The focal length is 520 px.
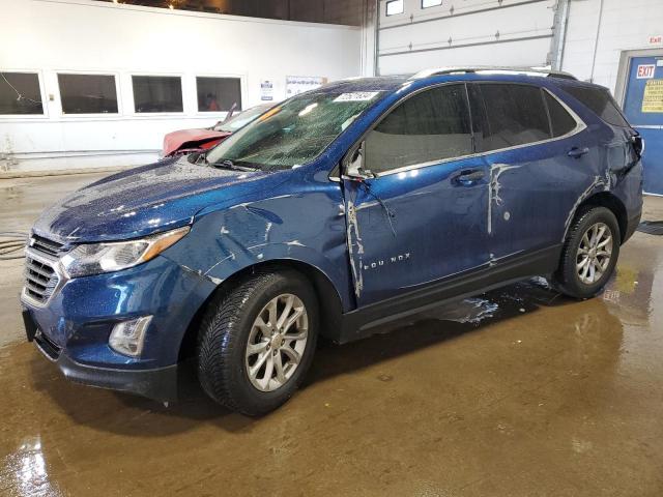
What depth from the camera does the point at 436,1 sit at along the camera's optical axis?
40.5 ft

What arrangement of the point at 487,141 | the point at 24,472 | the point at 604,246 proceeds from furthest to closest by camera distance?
the point at 604,246, the point at 487,141, the point at 24,472

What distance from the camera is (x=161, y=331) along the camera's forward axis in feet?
7.46

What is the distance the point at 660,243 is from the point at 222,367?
549 centimetres

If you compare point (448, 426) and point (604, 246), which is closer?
point (448, 426)

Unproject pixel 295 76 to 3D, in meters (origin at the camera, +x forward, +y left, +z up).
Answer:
(14.29, 0.98, 4.73)

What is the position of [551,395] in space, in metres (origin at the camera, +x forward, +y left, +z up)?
(2.85, -1.21, -0.80)

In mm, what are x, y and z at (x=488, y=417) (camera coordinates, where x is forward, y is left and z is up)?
(2648, -798, -862)

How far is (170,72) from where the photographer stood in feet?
41.5

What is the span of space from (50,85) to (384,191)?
1126 cm

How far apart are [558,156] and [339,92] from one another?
5.21 ft

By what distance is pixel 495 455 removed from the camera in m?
2.36

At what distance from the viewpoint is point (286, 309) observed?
8.58 feet

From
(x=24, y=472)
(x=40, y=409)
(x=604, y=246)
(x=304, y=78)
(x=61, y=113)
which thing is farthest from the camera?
(x=304, y=78)

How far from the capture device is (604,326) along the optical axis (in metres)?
3.71

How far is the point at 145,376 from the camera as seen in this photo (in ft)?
7.60

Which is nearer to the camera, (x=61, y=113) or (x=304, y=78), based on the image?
(x=61, y=113)

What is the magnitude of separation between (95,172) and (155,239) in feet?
35.6

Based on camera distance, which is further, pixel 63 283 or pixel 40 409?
pixel 40 409

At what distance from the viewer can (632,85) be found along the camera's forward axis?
8.63 m

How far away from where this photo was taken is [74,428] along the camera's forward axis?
102 inches

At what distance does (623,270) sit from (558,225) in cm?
173

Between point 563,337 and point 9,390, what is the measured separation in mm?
3451
